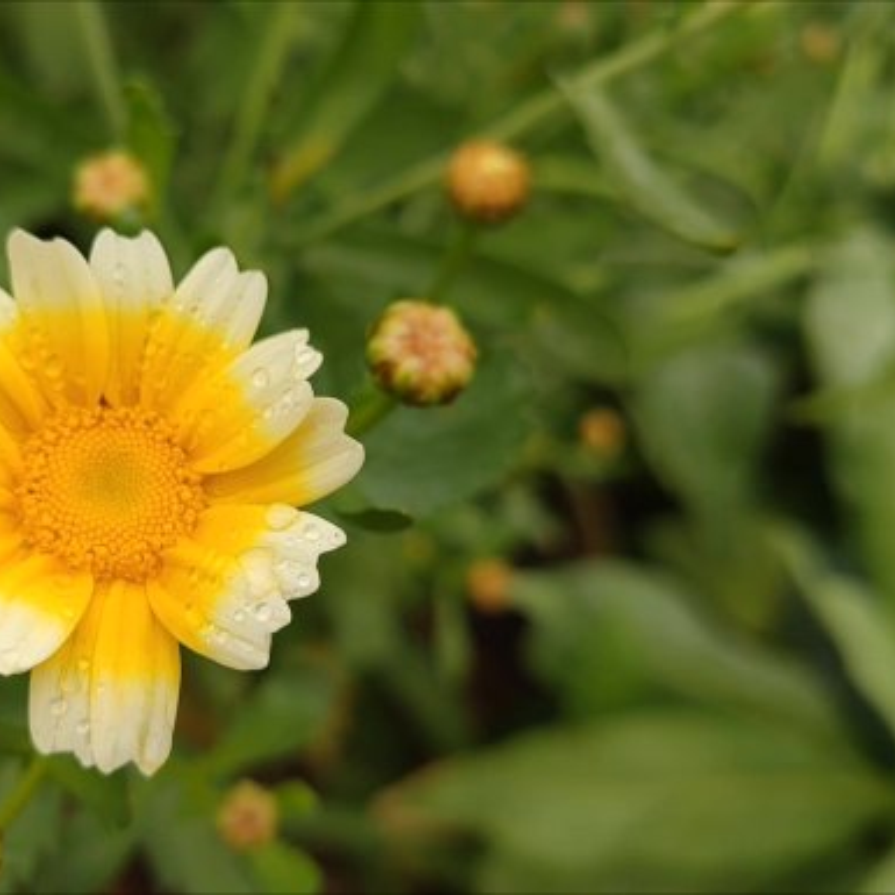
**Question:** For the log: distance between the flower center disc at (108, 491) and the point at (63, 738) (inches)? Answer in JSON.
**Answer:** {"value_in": 1.1}

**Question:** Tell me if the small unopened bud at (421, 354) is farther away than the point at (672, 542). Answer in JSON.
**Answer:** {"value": false}

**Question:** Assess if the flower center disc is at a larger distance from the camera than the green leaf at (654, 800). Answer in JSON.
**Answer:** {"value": false}

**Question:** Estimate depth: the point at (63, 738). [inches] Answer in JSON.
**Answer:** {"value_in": 10.4}

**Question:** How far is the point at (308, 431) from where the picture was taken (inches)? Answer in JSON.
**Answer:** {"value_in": 10.4}

